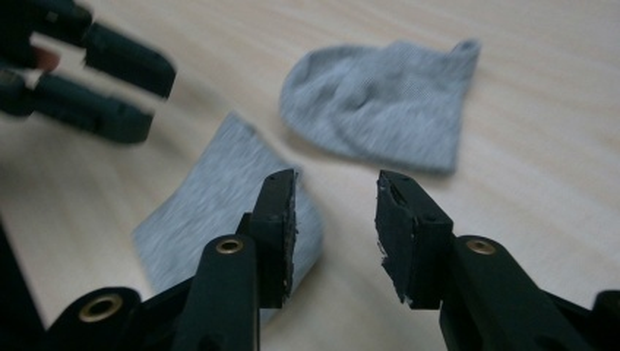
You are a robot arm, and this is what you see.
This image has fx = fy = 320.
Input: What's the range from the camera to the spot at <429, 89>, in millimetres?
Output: 165 mm
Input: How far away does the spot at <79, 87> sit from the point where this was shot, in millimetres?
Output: 125 mm
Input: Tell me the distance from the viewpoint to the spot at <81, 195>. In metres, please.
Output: 0.185 m
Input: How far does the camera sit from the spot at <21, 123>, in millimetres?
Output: 225 mm
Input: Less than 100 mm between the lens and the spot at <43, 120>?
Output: no
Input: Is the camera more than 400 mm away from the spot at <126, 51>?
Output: no
